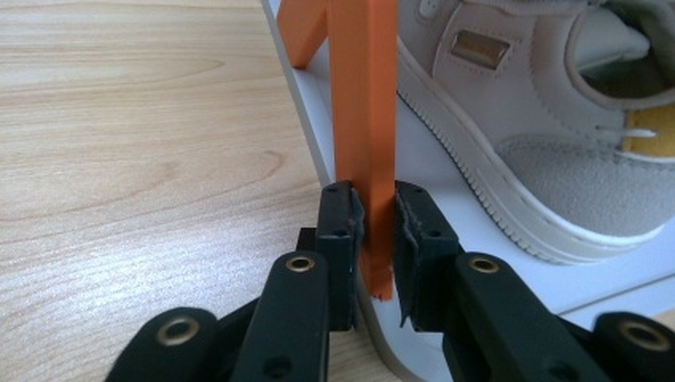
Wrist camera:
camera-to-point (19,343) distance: 0.094 m.
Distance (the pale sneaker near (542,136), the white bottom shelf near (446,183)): 0.034 m.
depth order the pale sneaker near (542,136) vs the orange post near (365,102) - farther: The pale sneaker.
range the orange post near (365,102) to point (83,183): 0.110 m.
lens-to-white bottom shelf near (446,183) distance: 0.126 m.
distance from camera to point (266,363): 0.047 m.
